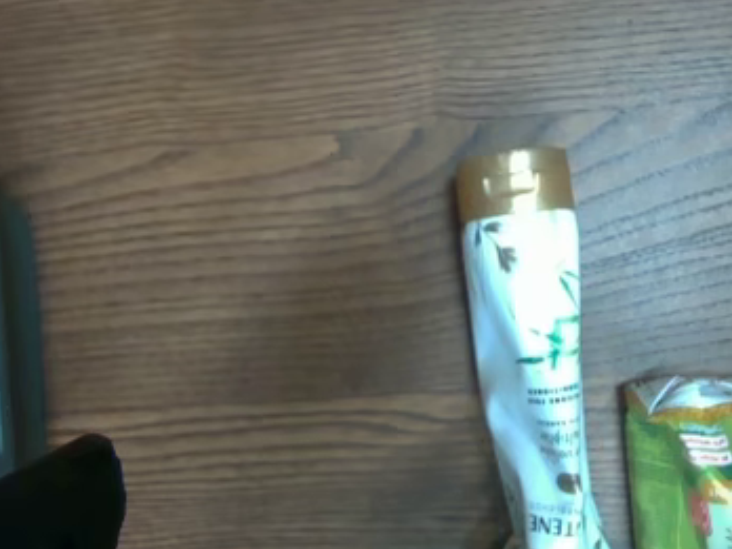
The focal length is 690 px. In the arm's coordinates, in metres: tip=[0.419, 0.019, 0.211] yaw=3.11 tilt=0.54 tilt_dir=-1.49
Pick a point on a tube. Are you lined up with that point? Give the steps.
Tube: pixel (533, 377)
Where the gripper would land: (494, 356)
Offset right in the image ≈ 0.015 m
Offset up in the image ≈ -0.007 m
Image right, in the arm's axes = (cos(yaw), sin(yaw)) = (cos(3.11), sin(3.11)) = (-1.000, 0.032)
Image up, in the arm's axes = (-sin(yaw), cos(yaw)) = (-0.032, -1.000)
Move = offset right * image right + offset up * image up = 0.015 * (-1.000, 0.032) + (-0.007) * (-0.032, -1.000) = (-0.015, 0.007) m
Target = tip + move = (0.419, 0.019) + (-0.015, 0.007) = (0.404, 0.026) m
Length of the move = sqrt((-0.015)^2 + 0.007^2) = 0.017 m
Lined up (within 0.02 m)? 0.017 < 0.02, so yes
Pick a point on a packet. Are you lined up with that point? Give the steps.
Packet: pixel (699, 497)
Where the gripper would land: (494, 356)
Offset right in the image ≈ 0.080 m
Offset up in the image ≈ -0.053 m
Image right, in the arm's axes = (cos(yaw), sin(yaw)) = (cos(3.11), sin(3.11)) = (-1.000, 0.032)
Image up, in the arm's axes = (-sin(yaw), cos(yaw)) = (-0.032, -1.000)
Move = offset right * image right + offset up * image up = 0.080 * (-1.000, 0.032) + (-0.053) * (-0.032, -1.000) = (-0.078, 0.056) m
Target = tip + move = (0.419, 0.019) + (-0.078, 0.056) = (0.341, 0.075) m
Length of the move = sqrt((-0.078)^2 + 0.056^2) = 0.096 m
Lined up (within 0.02 m)? 0.096 >= 0.02, so no
